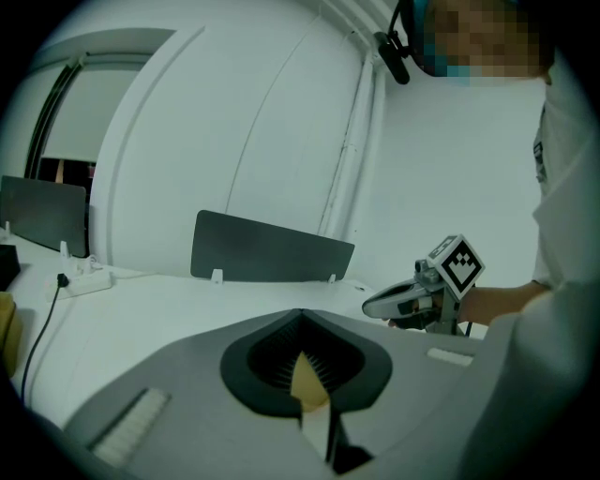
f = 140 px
In this image, the depth of the spot at pixel (333, 245) is roughly 0.728 m.
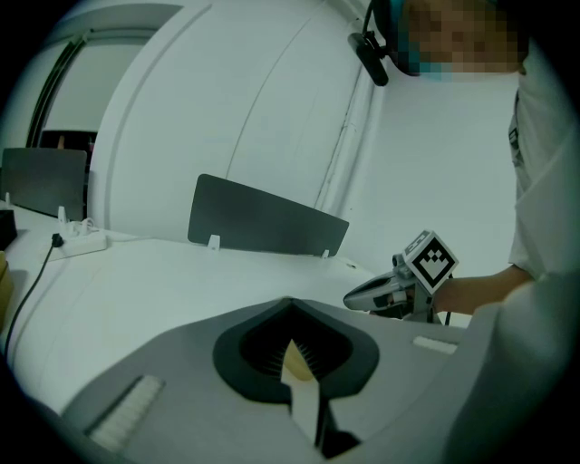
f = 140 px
In this image, the depth of the spot at pixel (233, 234) is roughly 0.483 m.
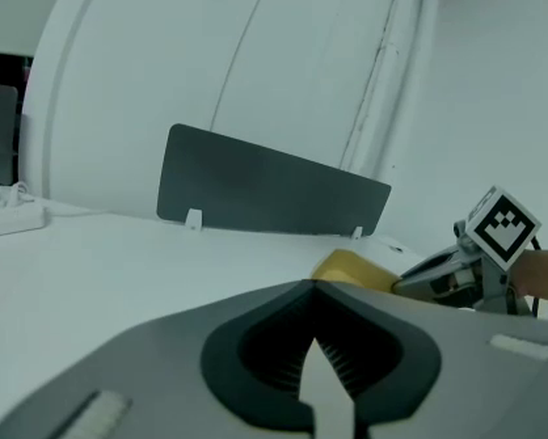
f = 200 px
In this image, the depth of the spot at pixel (296, 47) is roughly 0.489 m.
